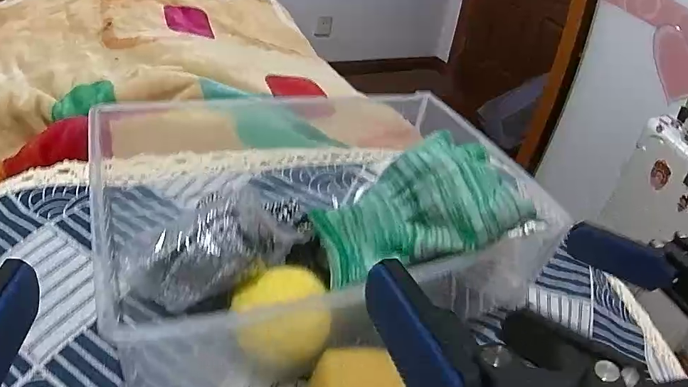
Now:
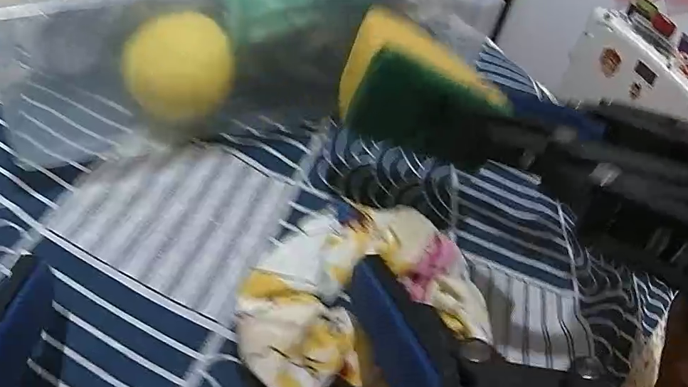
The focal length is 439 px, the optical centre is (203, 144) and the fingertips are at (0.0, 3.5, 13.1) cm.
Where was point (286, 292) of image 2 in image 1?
out of view
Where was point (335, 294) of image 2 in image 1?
out of view
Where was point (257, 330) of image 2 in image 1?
out of view
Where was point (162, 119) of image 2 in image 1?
[265, 369]
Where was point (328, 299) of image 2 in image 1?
out of view
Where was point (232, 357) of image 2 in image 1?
out of view
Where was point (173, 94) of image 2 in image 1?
[280, 359]
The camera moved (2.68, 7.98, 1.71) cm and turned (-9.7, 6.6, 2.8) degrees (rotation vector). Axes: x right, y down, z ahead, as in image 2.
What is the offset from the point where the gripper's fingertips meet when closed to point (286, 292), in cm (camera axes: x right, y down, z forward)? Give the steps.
Match in image 1: out of view, so can't triangulate
Depth ≈ 11.9 cm
Right of the camera ≈ 2.4 cm
Down from the camera ≈ 4.2 cm
Offset = (right, down, depth) - fingertips = (2.4, 4.2, 11.9) - (0.0, 3.5, 13.1) = (2.4, 0.7, -1.2) cm
Would closing now pinch that exact spot? maybe
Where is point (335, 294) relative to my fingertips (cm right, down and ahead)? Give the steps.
Match in image 1: out of view, so can't triangulate
Depth ≈ 11.7 cm
Right of the camera ≈ 3.8 cm
Down from the camera ≈ 4.3 cm
Offset = (right, down, depth) - fingertips = (3.8, 4.3, 11.7) - (0.0, 3.5, 13.1) = (3.8, 0.8, -1.4) cm
Would closing now pinch that exact spot? maybe
